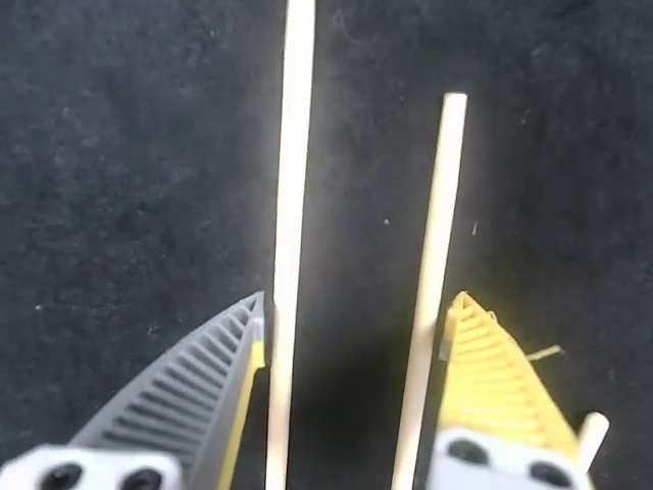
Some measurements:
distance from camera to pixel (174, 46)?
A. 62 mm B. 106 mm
B.
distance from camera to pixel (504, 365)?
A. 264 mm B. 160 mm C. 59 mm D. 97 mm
D.
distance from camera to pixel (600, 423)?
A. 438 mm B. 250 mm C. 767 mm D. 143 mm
D.
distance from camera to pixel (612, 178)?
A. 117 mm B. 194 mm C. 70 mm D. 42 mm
A.
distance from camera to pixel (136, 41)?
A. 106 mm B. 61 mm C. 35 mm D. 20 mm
A.
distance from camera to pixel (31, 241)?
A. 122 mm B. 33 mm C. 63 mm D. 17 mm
A.
